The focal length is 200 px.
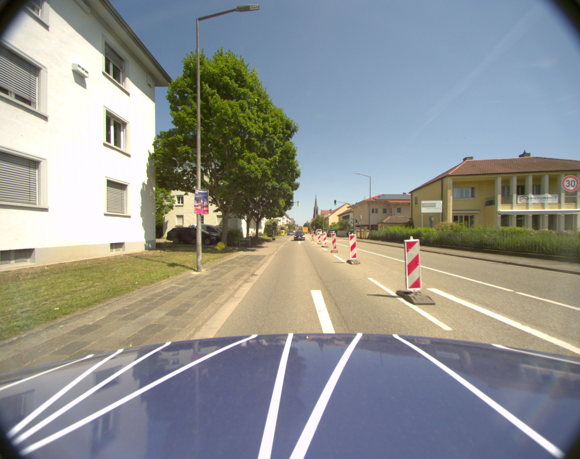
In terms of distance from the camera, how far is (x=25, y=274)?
5.82 metres

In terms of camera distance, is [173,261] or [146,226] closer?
[173,261]

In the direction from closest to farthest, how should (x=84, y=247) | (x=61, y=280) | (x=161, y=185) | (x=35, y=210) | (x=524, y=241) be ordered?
(x=61, y=280)
(x=35, y=210)
(x=84, y=247)
(x=524, y=241)
(x=161, y=185)

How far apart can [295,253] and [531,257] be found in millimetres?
11699

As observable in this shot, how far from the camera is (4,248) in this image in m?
5.77

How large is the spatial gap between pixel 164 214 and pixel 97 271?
884 inches

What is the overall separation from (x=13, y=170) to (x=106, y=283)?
15.1 ft

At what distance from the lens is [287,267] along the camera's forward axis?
9034mm

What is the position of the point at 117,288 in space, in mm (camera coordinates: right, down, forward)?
(-4373, 1417, 5119)

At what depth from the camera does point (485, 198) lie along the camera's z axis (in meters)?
21.4

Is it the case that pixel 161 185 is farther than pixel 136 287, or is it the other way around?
pixel 161 185

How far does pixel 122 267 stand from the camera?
739 centimetres

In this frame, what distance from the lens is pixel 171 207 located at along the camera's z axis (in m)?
28.9

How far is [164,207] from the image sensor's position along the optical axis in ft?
87.8

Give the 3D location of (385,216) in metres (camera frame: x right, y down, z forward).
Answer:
(17.58, -2.86, 38.10)

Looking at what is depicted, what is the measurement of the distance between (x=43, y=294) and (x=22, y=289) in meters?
0.79

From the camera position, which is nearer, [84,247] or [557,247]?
[84,247]

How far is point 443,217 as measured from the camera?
21154 millimetres

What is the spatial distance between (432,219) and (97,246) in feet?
95.6

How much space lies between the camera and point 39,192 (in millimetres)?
6539

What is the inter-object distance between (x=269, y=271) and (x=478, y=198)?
2500cm

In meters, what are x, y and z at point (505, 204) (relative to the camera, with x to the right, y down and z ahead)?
(22.14, -2.78, 21.08)

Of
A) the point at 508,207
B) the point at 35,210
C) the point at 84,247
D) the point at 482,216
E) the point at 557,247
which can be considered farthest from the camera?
the point at 482,216
